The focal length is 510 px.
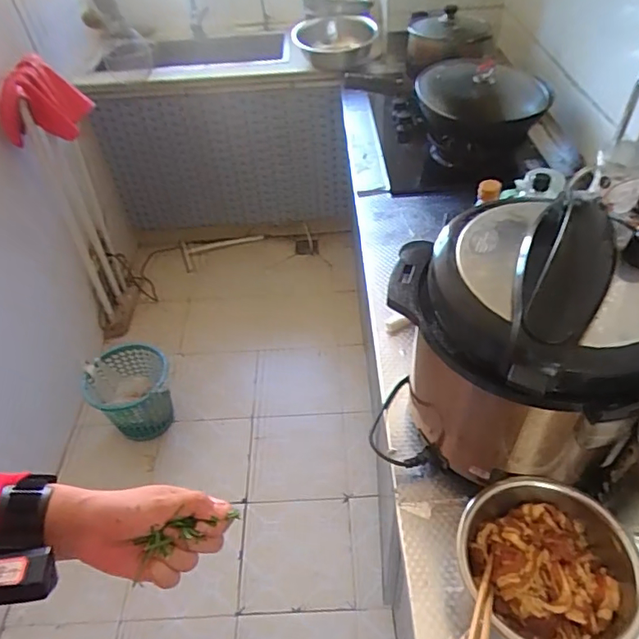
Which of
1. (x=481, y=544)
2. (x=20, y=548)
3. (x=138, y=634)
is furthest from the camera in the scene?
(x=138, y=634)

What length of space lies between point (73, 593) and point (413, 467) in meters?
1.163

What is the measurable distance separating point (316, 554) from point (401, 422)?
823 mm

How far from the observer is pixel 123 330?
7.097ft

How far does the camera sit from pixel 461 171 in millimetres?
1325

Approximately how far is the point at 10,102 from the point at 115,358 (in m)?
0.808

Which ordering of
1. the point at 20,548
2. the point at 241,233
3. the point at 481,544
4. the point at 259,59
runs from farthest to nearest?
the point at 241,233 > the point at 259,59 > the point at 481,544 > the point at 20,548

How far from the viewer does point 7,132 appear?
60.30 inches

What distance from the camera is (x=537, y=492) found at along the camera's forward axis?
2.065 feet

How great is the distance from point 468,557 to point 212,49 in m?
2.539

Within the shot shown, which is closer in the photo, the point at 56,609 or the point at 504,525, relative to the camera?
the point at 504,525

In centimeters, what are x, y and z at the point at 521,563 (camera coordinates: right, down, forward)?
(23.2, 28.0, 57.0)

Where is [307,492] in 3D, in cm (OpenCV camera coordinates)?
(-3.8, 54.4, 157.7)

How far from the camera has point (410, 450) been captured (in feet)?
2.471

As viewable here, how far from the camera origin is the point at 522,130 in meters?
1.216

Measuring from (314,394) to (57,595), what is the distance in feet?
3.202

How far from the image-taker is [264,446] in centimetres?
172.0

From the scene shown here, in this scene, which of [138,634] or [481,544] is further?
[138,634]

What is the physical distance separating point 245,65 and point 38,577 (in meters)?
2.071

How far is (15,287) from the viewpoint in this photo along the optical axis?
67.12 inches

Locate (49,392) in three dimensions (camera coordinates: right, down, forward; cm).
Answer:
(-94.0, 25.6, 178.0)

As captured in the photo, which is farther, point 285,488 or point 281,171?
point 281,171

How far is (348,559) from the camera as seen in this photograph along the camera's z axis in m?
1.417
